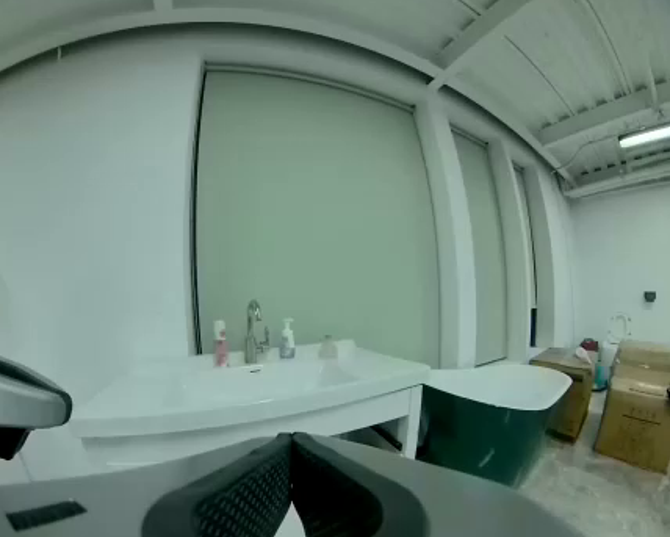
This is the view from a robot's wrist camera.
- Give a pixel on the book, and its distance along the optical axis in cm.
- I can't see the book here.
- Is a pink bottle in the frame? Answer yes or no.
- Yes.
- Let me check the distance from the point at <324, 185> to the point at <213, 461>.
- The actual distance between the point at <324, 185> and the point at <213, 461> is close to 148 centimeters.
